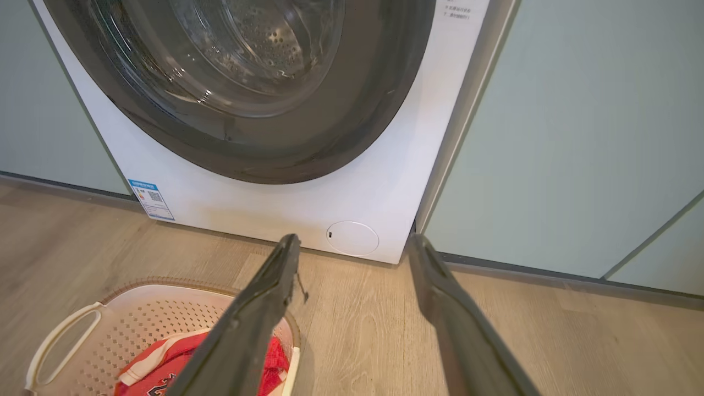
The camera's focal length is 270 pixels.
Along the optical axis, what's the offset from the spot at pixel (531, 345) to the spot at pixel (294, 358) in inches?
approx. -7.5 inches
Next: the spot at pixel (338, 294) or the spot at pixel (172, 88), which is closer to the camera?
the spot at pixel (172, 88)
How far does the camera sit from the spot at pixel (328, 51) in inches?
approx. 13.4 inches
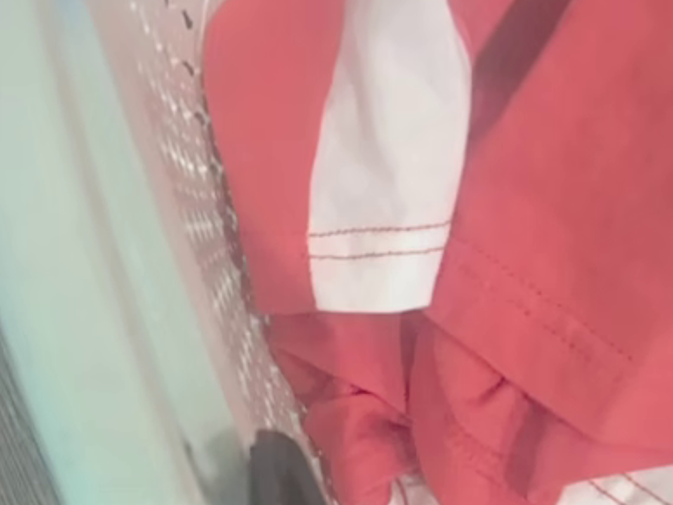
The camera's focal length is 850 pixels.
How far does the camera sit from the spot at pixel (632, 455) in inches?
approx. 6.6 inches
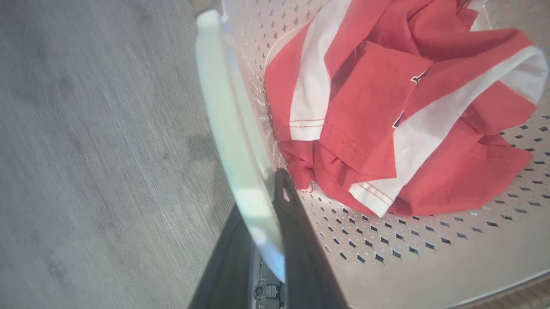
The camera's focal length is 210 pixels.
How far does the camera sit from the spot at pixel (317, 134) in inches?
approx. 6.8 inches
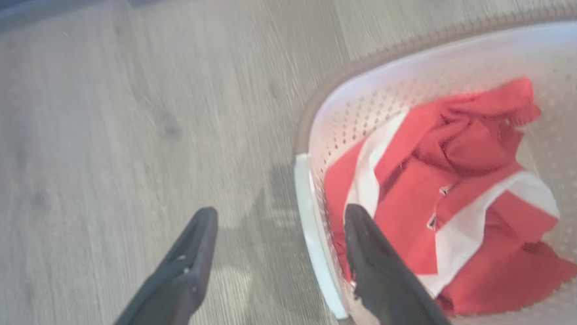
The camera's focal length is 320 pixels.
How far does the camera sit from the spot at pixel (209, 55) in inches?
approx. 16.2 inches
